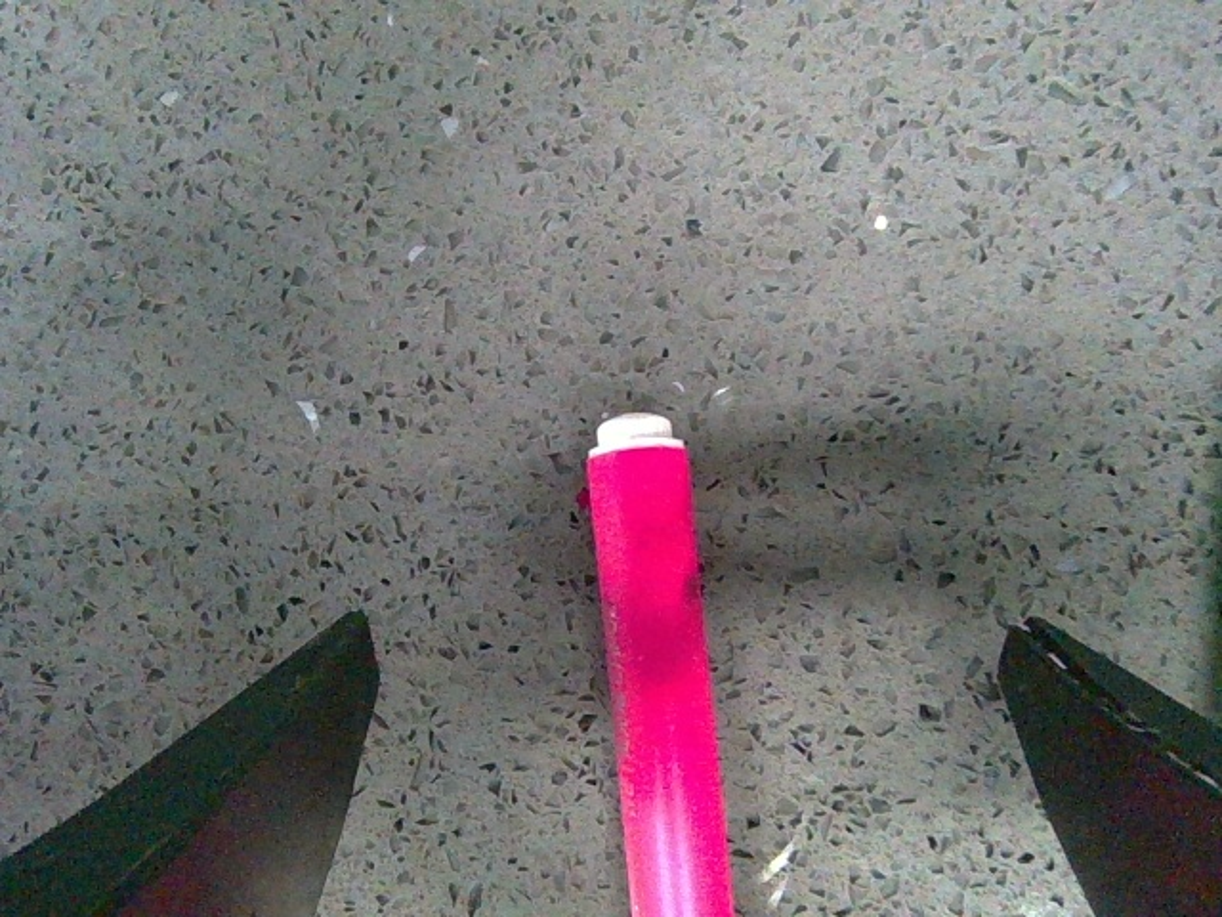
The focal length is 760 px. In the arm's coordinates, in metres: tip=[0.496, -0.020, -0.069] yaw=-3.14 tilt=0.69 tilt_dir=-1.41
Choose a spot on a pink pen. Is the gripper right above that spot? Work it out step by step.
Pink pen: at (661, 667)
Spot straight below the gripper: (673, 635)
Error right in the picture: about -0.001 m
Error up in the picture: about -0.005 m
Picture right, in the arm's axes = (cos(yaw), sin(yaw)) = (cos(-3.14), sin(-3.14)) = (-1.000, -0.002)
Picture up, in the arm's axes = (-sin(yaw), cos(yaw)) = (0.002, -1.000)
Move = error right * picture right + error up * picture up = -0.001 * (-1.000, -0.002) + (-0.005) * (0.002, -1.000) = (0.001, 0.005) m
Target = tip + move = (0.496, -0.020) + (0.001, 0.005) = (0.497, -0.015) m
Length of the move = sqrt(0.001^2 + 0.005^2) = 0.005 m
Lined up (within 0.02 m)? 0.005 < 0.02, so yes
